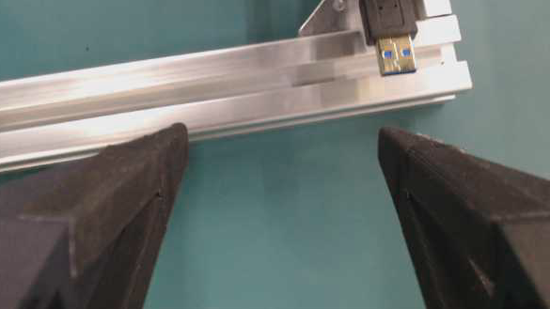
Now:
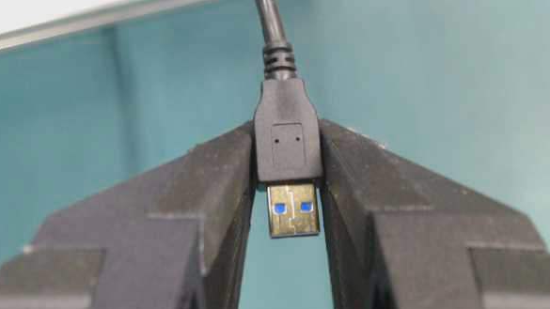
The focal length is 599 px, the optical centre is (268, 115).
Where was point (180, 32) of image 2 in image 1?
[280, 152]
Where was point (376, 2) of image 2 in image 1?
[470, 138]
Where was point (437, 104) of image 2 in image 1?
hidden
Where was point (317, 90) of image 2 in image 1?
hidden
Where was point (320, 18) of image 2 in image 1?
hidden
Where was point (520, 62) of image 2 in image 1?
out of view
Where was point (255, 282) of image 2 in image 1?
out of view
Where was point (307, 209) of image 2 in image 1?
moved
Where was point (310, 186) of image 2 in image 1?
moved
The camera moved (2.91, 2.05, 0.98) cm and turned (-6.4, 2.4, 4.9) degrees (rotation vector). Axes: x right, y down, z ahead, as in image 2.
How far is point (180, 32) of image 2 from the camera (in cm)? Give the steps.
In image 1: (280, 152)
Lens distortion: small
With the camera's turn undone = (280, 152) rotated by (6.4, -2.4, -4.9) degrees = (255, 85)
Shift in x = 255 − 180 = 75 px
Pixels from centre = 255 − 268 = -13 px
Depth = (focal length × move right − pixels from centre × move ahead) / shift = (599 × 2.91 − (-13) × 0.98) / 75 = (1743.09 − (-12.74)) / 75 = 1755.83 / 75 = 23.4 cm
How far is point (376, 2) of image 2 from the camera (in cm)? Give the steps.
In image 1: (470, 138)
Lens distortion: small
With the camera's turn undone = (470, 138) rotated by (6.4, -2.4, -4.9) degrees = (441, 55)
Shift in x = 441 − 376 = 65 px
Pixels from centre = 441 − 268 = 173 px
Depth = (focal length × move right − pixels from centre × move ahead) / shift = (599 × 2.91 − 173 × 0.98) / 65 = (1743.09 − 169.54) / 65 = 1573.55 / 65 = 24.2 cm
